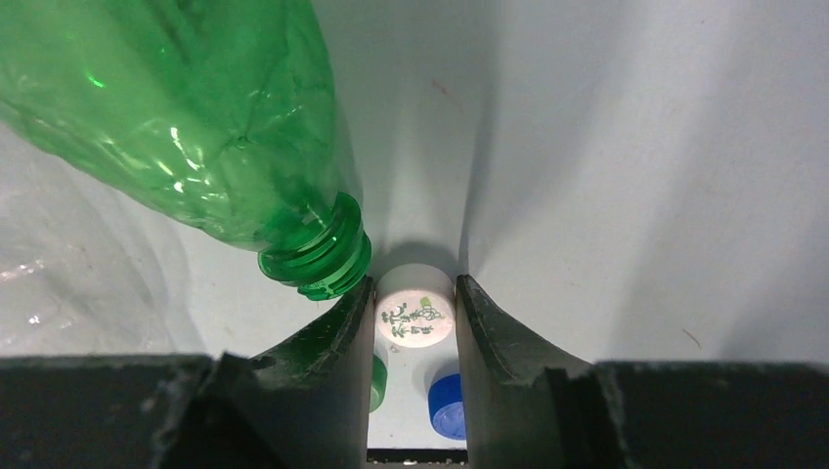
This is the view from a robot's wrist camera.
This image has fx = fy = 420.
Input: Spatially speaking, is the gripper on the right-hand side of the green bottle located at (x=195, y=117)?
Output: Yes
Input: Left or right: which way does the white cap located at (x=414, y=315) travel to reach the green bottle located at (x=195, y=117) in this shot?
Output: left
Input: The green bottle located at (x=195, y=117) doesn't move. Which direction in the frame, up or down, does the white cap located at (x=414, y=315) have to travel to reach it?
Output: up
Input: With the green bottle located at (x=195, y=117) as the destination, does the white cap located at (x=414, y=315) travel closer to the camera or farther from the camera?
Output: closer
